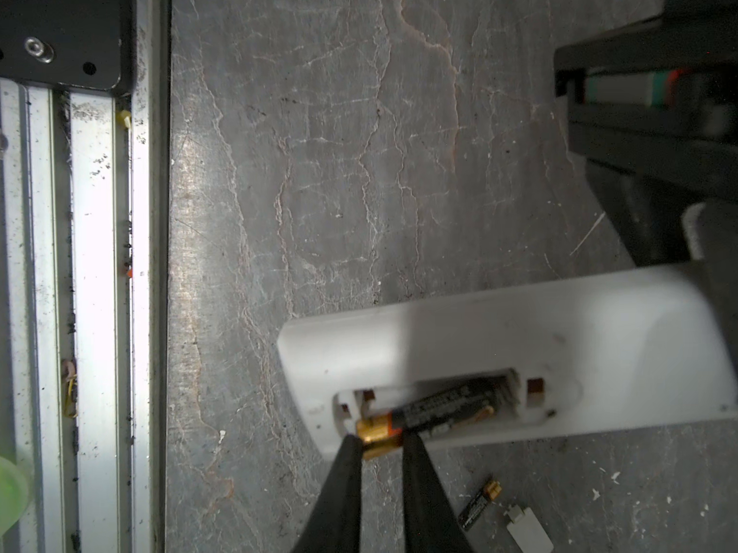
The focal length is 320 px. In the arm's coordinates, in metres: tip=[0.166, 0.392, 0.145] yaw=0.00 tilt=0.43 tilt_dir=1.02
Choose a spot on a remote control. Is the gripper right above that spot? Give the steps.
Remote control: pixel (542, 334)
Spot straight below the gripper: (380, 448)
Offset right in the picture: about 0.039 m
Offset up in the picture: about 0.035 m
Picture right, in the arm's axes = (cos(yaw), sin(yaw)) = (cos(0.00), sin(0.00)) = (1.000, 0.000)
Picture up, in the arm's axes = (-sin(yaw), cos(yaw)) = (0.000, 1.000)
Move = offset right * picture right + offset up * picture up = 0.039 * (1.000, 0.000) + 0.035 * (0.000, 1.000) = (0.039, 0.035) m
Target = tip + move = (0.166, 0.392) + (0.039, 0.035) = (0.205, 0.427) m
Distance to move = sqrt(0.039^2 + 0.035^2) = 0.052 m
Lined up (within 0.02 m)? 0.052 >= 0.02, so no
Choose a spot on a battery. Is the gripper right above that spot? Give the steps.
Battery: pixel (442, 408)
Spot straight below the gripper: (380, 448)
Offset right in the picture: about 0.019 m
Offset up in the picture: about 0.010 m
Picture right, in the arm's axes = (cos(yaw), sin(yaw)) = (cos(0.00), sin(0.00)) = (1.000, 0.000)
Picture up, in the arm's axes = (-sin(yaw), cos(yaw)) = (0.000, 1.000)
Move = offset right * picture right + offset up * picture up = 0.019 * (1.000, 0.000) + 0.010 * (0.000, 1.000) = (0.019, 0.010) m
Target = tip + move = (0.166, 0.392) + (0.019, 0.010) = (0.185, 0.402) m
Distance to move = sqrt(0.019^2 + 0.010^2) = 0.021 m
Lined up (within 0.02 m)? 0.021 >= 0.02, so no
